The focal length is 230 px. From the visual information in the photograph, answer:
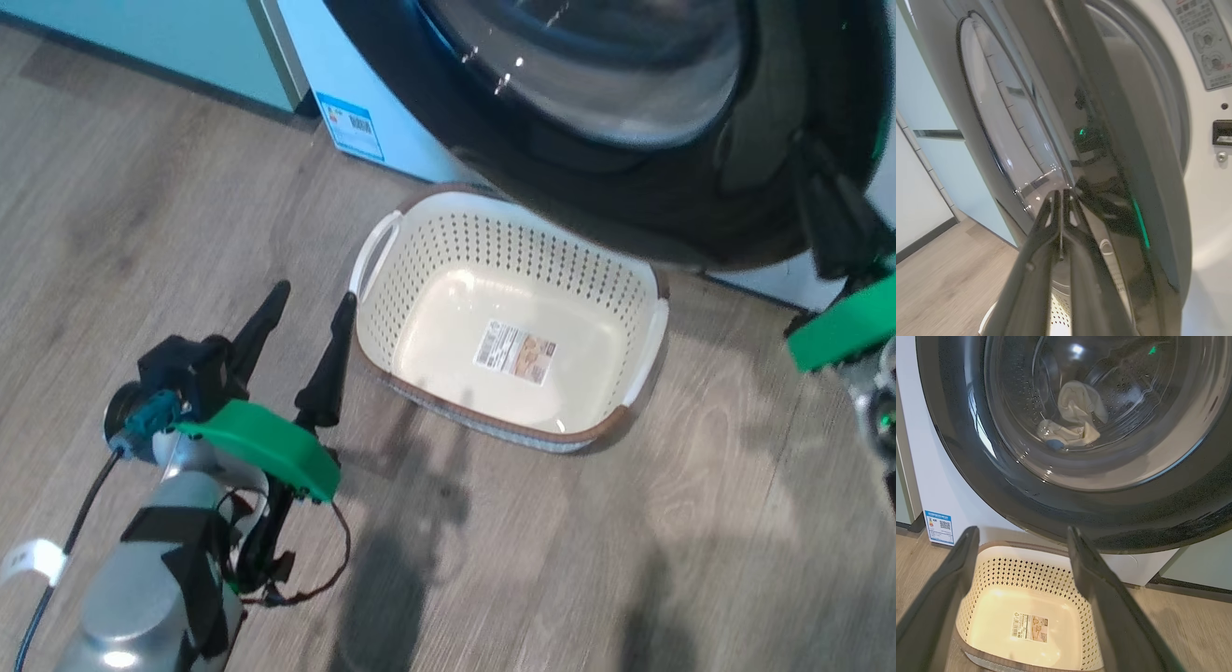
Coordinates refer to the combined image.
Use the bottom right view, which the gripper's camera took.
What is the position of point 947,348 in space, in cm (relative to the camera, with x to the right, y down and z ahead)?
(-15.2, -20.6, 27.0)

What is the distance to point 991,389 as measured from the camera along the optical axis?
12.89 inches

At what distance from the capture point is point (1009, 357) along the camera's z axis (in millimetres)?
310

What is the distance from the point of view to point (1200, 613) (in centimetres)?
65.4

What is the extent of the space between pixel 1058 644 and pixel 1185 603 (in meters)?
0.377

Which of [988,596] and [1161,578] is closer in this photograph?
[988,596]

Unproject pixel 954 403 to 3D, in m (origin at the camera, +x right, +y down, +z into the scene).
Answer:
(-0.160, -0.149, 0.312)

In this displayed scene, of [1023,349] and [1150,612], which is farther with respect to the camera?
[1150,612]

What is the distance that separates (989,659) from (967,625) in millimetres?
139

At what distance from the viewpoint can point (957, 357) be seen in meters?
0.282

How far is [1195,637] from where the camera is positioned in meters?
0.599

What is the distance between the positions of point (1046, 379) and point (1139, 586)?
573 millimetres

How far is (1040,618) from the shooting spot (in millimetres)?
521

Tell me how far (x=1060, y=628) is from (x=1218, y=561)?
37.6cm

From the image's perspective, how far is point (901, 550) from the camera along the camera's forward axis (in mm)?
569

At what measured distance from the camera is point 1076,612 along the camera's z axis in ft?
1.786

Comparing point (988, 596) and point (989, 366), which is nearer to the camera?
point (989, 366)
